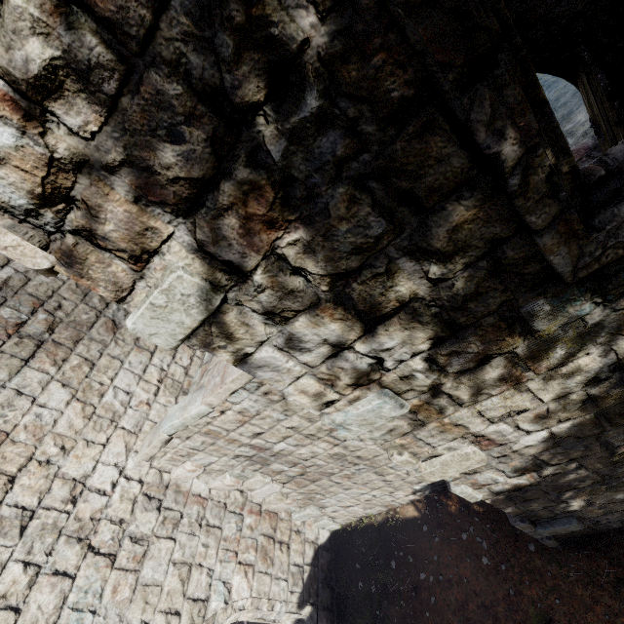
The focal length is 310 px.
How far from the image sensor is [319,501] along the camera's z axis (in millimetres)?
7395

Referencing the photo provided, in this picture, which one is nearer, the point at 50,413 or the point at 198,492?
the point at 50,413

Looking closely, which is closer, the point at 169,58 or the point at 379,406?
the point at 169,58

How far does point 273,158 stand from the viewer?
133 cm

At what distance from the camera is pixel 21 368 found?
18.6 feet

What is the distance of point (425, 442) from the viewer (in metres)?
2.93

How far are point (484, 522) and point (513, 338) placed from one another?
235 inches

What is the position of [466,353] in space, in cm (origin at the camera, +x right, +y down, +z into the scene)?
(106, 28, 213)

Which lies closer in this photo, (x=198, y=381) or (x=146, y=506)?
(x=146, y=506)

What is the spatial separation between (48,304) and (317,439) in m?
6.20

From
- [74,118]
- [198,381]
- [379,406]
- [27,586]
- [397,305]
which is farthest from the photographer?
[198,381]

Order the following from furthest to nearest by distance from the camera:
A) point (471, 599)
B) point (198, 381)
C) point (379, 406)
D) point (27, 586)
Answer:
point (198, 381) → point (471, 599) → point (27, 586) → point (379, 406)

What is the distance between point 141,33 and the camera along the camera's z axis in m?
1.07

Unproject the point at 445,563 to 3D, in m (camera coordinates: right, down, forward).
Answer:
(2.65, 5.00, 6.22)

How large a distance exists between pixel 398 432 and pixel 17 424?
20.6 feet

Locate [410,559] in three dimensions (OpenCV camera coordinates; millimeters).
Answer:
(2131, 5323, 6719)

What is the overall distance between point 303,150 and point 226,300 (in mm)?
908

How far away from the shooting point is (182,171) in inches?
53.7

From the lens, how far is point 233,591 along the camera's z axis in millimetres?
6191

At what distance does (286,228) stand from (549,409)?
8.65ft

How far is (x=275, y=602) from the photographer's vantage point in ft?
21.7

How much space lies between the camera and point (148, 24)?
1.06 m

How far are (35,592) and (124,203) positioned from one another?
6185 millimetres
